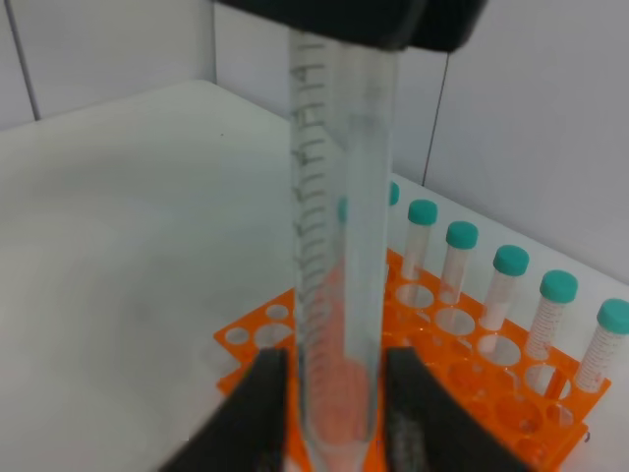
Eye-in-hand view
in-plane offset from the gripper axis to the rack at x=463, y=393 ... 89 millimeters to the right / 153 millimeters down
